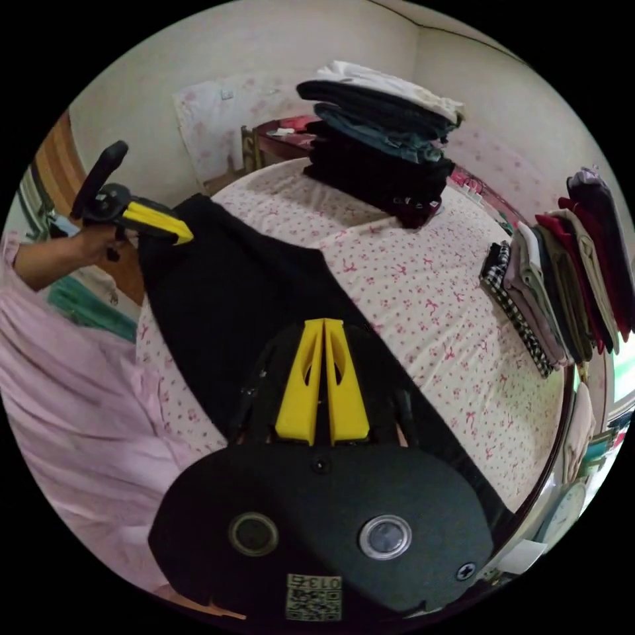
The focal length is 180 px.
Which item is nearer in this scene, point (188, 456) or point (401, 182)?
point (188, 456)

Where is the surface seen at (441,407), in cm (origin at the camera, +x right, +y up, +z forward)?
(26.1, -17.5, 30.9)

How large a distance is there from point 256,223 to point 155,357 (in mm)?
432

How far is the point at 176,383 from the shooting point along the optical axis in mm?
296

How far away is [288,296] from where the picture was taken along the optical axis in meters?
0.347

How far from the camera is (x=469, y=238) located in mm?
555

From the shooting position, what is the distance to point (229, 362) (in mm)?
304

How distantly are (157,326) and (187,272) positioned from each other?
0.145 metres

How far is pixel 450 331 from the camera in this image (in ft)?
1.244

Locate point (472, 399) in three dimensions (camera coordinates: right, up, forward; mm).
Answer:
(363, -175, 315)

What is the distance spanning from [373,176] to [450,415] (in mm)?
689

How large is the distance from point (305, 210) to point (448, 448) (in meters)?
0.700

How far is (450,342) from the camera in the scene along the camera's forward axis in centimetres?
36.8

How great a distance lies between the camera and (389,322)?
0.377 m

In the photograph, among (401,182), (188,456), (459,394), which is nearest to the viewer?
(188,456)

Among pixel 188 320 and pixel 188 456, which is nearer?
pixel 188 456

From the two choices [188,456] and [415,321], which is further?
[415,321]

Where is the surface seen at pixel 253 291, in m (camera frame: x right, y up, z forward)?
(-0.121, 0.062, 0.351)

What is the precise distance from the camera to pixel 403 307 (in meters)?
0.394

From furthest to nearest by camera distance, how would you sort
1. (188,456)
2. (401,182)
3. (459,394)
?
(401,182) → (459,394) → (188,456)

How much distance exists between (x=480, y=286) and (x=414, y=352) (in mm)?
386

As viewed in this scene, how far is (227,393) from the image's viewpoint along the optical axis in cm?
28.5

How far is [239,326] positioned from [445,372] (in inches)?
17.14
